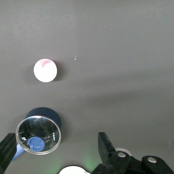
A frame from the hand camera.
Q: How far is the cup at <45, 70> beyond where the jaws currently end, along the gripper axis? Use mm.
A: 313mm
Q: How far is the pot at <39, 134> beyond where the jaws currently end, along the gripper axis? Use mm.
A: 336mm
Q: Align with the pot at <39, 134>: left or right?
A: left
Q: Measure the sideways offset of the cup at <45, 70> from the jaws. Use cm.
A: 6.0cm to the left
